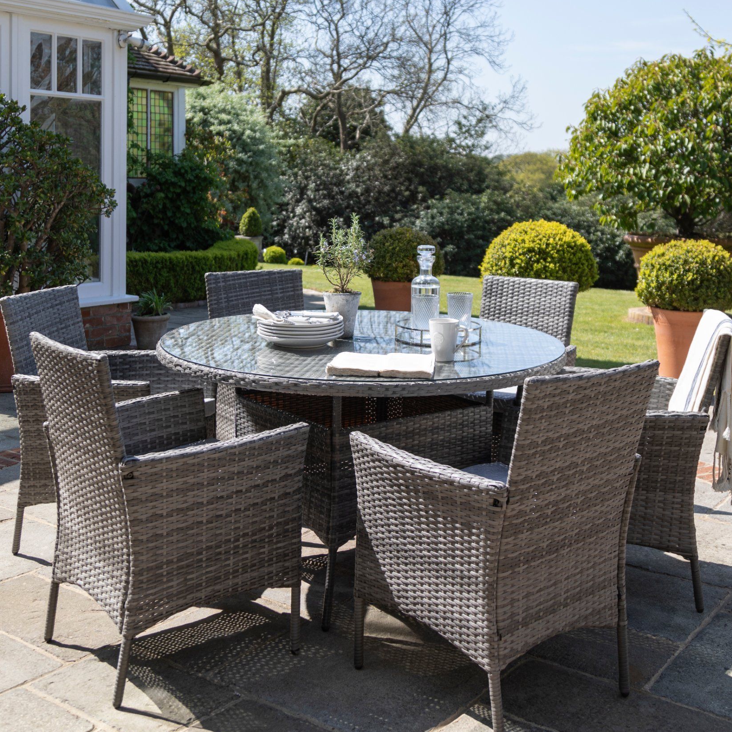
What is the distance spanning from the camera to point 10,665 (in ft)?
8.14

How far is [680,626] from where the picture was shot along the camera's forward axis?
2847 millimetres

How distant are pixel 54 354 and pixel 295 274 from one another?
237cm

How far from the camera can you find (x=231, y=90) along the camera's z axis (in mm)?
22047

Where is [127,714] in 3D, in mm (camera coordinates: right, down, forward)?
(-626, 915, 2262)

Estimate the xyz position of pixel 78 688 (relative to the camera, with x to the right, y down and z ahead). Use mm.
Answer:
(-797, 892, 2380)

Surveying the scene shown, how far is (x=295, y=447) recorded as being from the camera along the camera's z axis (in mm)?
2545

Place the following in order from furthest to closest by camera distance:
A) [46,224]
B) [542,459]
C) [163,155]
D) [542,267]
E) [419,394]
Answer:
[163,155]
[542,267]
[46,224]
[419,394]
[542,459]

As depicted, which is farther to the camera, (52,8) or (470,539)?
(52,8)

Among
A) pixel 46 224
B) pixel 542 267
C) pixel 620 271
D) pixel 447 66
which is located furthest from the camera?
pixel 447 66

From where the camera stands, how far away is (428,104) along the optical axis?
22.2 meters

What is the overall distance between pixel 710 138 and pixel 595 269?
2.46m

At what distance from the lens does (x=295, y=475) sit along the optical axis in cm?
258

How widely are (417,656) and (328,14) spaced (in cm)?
2168

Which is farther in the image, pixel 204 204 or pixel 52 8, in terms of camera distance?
pixel 204 204

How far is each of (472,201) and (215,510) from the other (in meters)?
15.9

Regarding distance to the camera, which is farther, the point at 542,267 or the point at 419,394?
the point at 542,267

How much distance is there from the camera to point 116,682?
7.45ft

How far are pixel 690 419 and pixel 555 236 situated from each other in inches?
207

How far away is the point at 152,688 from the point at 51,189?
168 inches

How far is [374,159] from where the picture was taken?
18.4 metres

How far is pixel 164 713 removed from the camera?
2270 mm

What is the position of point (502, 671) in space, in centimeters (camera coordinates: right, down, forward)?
(40, 90, 255)
